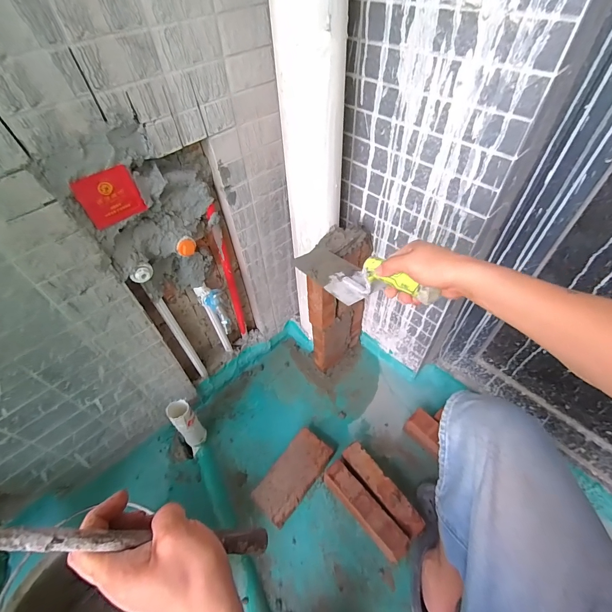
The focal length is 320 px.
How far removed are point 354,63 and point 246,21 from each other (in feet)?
0.62

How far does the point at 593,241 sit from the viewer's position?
506 mm

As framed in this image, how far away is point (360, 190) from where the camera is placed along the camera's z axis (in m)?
0.70

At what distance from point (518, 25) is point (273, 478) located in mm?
932

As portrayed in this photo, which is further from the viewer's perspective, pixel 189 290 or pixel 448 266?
pixel 189 290

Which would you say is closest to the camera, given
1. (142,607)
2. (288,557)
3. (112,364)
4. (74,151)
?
(142,607)

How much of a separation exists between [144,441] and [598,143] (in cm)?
111.7

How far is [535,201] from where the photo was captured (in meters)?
0.53

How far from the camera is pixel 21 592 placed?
52.3 centimetres

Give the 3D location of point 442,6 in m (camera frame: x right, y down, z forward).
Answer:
(0.178, -0.389, 0.415)

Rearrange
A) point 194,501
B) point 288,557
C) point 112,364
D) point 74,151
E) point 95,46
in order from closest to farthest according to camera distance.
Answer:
point 95,46 → point 74,151 → point 112,364 → point 288,557 → point 194,501

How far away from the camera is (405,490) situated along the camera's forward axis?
788mm

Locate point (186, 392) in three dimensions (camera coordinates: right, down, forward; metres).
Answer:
(-0.322, 0.233, 0.862)

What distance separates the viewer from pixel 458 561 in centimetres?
44.9

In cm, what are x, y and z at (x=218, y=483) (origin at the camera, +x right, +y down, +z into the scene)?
(-22.5, 45.7, 82.1)

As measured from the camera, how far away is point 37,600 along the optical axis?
21.49 inches

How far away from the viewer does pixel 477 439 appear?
46.6 cm

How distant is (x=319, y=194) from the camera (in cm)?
62.2

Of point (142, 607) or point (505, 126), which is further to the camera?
point (505, 126)

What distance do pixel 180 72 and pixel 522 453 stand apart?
716 millimetres

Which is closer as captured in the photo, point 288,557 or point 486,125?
point 486,125

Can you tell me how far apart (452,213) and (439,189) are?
49mm

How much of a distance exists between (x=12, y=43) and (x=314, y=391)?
900 millimetres
